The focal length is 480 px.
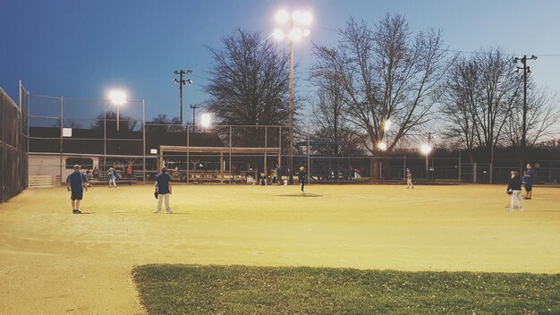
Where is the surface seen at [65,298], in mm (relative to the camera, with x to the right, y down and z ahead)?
(-2831, 1862, 6312)

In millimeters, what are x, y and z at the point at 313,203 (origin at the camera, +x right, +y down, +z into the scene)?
(1515, 2081, 21578)

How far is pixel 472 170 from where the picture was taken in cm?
5081

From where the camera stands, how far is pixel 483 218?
15820mm

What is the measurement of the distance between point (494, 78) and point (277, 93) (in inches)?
937

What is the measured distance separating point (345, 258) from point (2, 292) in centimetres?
573

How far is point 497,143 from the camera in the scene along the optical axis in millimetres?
55375

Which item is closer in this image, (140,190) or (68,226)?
(68,226)

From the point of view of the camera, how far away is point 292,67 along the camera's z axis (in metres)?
37.5

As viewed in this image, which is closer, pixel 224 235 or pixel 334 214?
pixel 224 235

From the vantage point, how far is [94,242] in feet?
35.5

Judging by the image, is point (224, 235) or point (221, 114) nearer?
point (224, 235)

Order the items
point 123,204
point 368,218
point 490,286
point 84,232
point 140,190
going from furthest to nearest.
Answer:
point 140,190
point 123,204
point 368,218
point 84,232
point 490,286

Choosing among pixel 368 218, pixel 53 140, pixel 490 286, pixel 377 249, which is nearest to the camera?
pixel 490 286

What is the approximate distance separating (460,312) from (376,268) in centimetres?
250

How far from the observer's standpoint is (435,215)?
1691cm

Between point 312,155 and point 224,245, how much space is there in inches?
1363

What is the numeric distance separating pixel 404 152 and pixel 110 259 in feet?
203

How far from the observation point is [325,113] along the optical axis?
61.4m

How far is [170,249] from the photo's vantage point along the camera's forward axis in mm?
10070

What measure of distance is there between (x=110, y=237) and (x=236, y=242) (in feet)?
10.2

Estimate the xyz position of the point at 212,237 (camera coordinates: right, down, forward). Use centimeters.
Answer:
(-164, 195, 1162)

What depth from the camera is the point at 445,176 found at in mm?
54719
